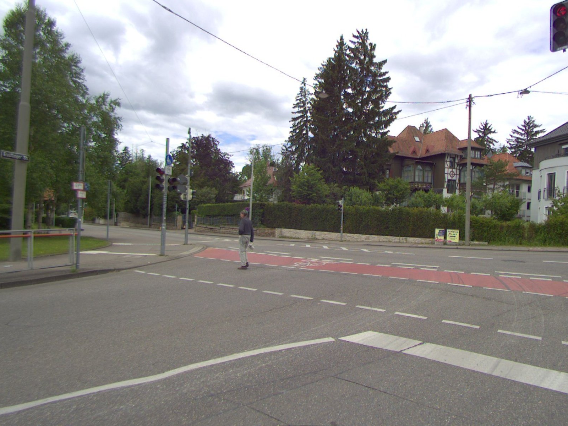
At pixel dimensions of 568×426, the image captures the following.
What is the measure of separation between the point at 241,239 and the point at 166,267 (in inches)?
92.3

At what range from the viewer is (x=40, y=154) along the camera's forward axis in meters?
18.4

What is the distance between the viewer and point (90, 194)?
1974cm

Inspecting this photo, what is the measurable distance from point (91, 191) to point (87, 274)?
1213cm

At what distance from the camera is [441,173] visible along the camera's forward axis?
49338 mm

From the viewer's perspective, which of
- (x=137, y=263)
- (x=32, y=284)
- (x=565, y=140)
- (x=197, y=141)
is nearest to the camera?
(x=32, y=284)

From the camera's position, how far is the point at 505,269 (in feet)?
31.0

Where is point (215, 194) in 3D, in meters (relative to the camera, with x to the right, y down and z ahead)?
(-11.75, -3.17, 61.60)

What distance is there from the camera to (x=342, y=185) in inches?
1460

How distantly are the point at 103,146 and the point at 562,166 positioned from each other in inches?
1455

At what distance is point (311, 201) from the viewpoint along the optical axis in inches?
1465

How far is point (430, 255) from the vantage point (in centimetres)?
1330

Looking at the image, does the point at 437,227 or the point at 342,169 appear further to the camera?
the point at 342,169

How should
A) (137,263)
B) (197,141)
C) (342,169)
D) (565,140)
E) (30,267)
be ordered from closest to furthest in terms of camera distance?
(30,267), (137,263), (565,140), (342,169), (197,141)

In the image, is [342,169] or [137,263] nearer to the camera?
[137,263]

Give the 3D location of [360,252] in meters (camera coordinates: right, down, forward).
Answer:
(3.16, 1.57, 14.22)

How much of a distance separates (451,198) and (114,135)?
31.9m

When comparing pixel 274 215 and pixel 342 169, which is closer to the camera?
pixel 274 215

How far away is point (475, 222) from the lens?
24342 millimetres

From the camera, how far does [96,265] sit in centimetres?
989

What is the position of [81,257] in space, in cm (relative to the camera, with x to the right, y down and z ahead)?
(-650, 138, 1175)

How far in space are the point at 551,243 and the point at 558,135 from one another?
18468 millimetres

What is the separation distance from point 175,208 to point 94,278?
46.5 metres
